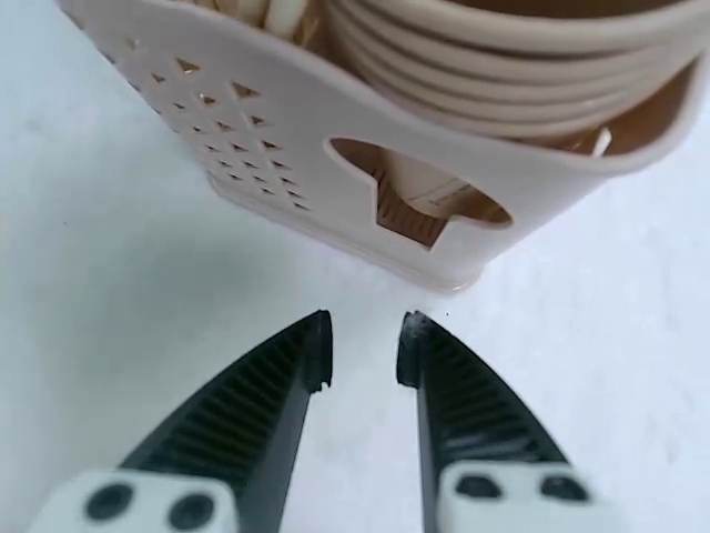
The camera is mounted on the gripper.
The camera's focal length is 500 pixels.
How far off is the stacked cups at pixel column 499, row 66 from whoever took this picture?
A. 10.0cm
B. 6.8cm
B. 6.8cm
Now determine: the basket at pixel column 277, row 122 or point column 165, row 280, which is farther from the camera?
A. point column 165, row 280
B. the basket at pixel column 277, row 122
A. point column 165, row 280
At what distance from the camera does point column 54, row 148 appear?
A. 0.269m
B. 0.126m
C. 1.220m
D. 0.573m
A. 0.269m
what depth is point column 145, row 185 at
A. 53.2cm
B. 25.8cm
B. 25.8cm
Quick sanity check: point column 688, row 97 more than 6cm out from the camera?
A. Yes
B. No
A. Yes
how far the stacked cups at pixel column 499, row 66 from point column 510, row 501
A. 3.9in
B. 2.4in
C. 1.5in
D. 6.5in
B. 2.4in
